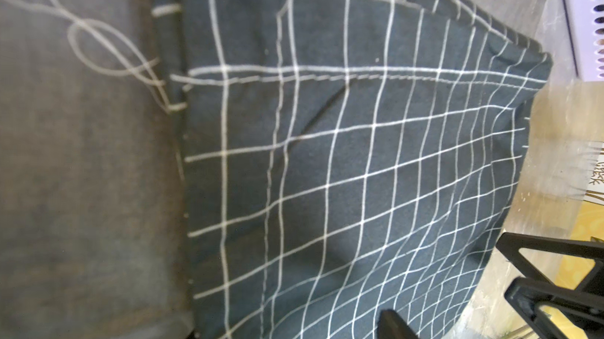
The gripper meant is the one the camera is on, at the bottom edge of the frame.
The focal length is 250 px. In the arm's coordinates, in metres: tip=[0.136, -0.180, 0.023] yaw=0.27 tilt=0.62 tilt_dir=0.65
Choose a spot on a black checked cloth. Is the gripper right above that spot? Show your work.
Black checked cloth: pixel (357, 90)
Going straight down, the gripper lands at: (298, 321)
Error right in the picture: about 0.012 m
Error up in the picture: about 0.080 m
Picture right, in the arm's axes = (cos(yaw), sin(yaw)) = (cos(0.27), sin(0.27)) = (0.964, 0.267)
Picture up, in the arm's axes = (-sin(yaw), cos(yaw)) = (-0.267, 0.964)
Move = error right * picture right + error up * picture up = 0.012 * (0.964, 0.267) + 0.080 * (-0.267, 0.964) = (-0.010, 0.080) m
Goal = tip + move = (0.136, -0.180) + (-0.010, 0.080) = (0.126, -0.100) m
Distance to move = sqrt((-0.010)^2 + 0.080^2) = 0.081 m
Lined up (within 0.02 m)? 0.081 >= 0.02, so no
